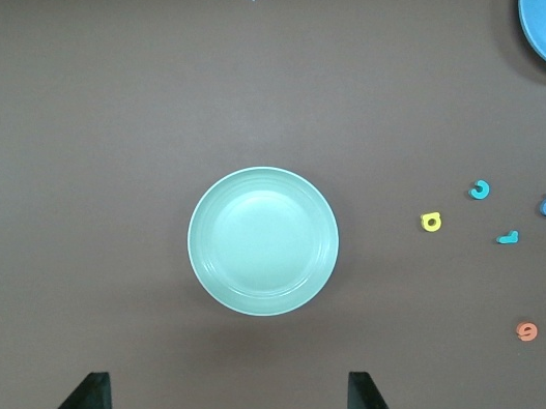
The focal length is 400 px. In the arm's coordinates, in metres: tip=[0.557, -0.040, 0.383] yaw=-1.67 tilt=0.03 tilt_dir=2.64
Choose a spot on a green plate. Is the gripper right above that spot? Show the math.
Green plate: at (263, 242)
Spot straight below the gripper: (252, 241)
Offset right in the image ≈ 0.015 m
Offset up in the image ≈ -0.002 m
Image right, in the arm's axes = (cos(yaw), sin(yaw)) = (cos(-1.67), sin(-1.67)) = (-0.099, -0.995)
Image up, in the arm's axes = (-sin(yaw), cos(yaw)) = (0.995, -0.099)
Move = offset right × image right + offset up × image up = 0.015 × (-0.099, -0.995) + (-0.002) × (0.995, -0.099) = (-0.003, -0.015) m
New position = tip + move = (0.557, -0.040) + (-0.003, -0.015) = (0.554, -0.055) m
Distance to move = √((-0.003)² + (-0.015)²) = 0.015 m
Lined up (within 0.02 m)? 0.015 < 0.02, so yes
